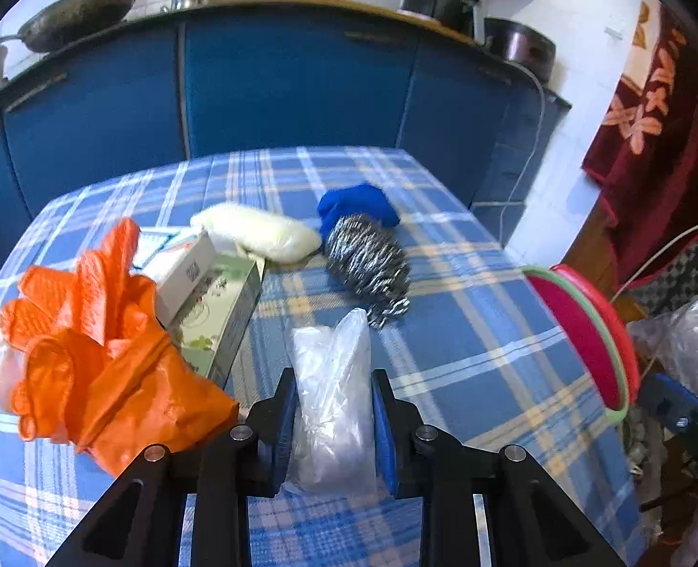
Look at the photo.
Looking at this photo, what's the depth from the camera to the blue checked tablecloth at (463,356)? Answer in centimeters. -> 16.8 cm.
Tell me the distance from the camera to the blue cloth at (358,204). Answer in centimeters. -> 20.9 cm.
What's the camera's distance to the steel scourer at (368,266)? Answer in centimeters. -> 16.4 cm.
